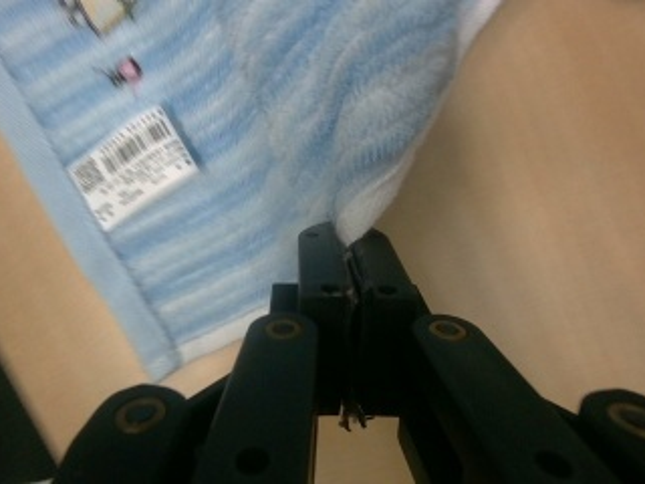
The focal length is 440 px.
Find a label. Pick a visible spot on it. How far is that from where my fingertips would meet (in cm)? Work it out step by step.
Where the fingertips would meet: at (330, 267), depth ≈ 11.2 cm
Label: at (132, 166), depth ≈ 15.8 cm
Ahead = object depth - fingertip depth = 15.8 - 11.2 = 4.6 cm
Right of the fingertips ≈ -6.8 cm
Down from the fingertips ≈ -3.4 cm
Distance = √(ahead² + right² + down²) = √(4.6² + (-6.8)² + (-3.4)²) = 8.9 cm
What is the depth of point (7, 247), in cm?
15.9
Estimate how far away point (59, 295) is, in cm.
16.0
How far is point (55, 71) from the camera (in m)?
0.156
